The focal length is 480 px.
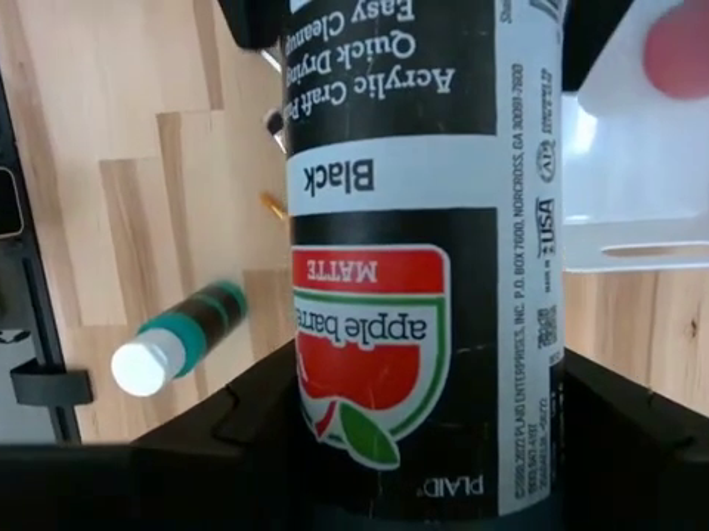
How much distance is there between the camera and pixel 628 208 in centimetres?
27.1

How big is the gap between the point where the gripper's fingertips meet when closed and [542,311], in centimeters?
4.5

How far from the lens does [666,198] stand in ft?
0.875

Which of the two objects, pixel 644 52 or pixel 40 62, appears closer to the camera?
pixel 644 52

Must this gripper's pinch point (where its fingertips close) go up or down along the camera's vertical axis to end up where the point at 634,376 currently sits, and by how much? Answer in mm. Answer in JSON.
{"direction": "down", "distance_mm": 52}

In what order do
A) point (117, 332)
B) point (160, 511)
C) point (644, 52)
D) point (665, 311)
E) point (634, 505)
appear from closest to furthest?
point (160, 511), point (634, 505), point (644, 52), point (665, 311), point (117, 332)

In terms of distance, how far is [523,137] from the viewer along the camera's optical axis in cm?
6.3

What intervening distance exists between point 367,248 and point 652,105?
268mm

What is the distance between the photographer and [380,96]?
0.061 m

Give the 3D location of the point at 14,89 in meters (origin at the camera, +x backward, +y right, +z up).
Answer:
(-0.310, -0.215, 0.112)

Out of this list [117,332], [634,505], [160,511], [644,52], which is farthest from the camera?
[117,332]

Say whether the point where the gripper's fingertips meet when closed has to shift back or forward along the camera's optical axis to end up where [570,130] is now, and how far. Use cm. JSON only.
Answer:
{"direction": "forward", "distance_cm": 15.8}

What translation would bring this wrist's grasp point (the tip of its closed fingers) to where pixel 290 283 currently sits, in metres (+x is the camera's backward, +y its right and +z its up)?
(-0.205, -0.057, 0.007)

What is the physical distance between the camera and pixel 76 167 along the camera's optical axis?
0.316m

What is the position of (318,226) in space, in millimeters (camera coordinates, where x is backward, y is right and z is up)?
(-67, -5, 5)

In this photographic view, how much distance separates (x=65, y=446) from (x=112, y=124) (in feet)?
1.037

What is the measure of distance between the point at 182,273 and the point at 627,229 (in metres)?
0.280

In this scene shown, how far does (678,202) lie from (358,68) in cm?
27.8

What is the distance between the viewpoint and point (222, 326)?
28.3 centimetres

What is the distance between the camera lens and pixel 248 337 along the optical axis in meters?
0.325

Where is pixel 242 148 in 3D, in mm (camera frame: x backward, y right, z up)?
(-297, -68, 72)

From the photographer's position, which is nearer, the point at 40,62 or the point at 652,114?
the point at 652,114

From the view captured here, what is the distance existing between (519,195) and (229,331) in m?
0.256

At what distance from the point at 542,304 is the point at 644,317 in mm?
266

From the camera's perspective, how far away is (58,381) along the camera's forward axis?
0.346 m

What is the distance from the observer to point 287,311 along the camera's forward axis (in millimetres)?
318

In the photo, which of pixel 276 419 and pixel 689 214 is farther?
pixel 689 214
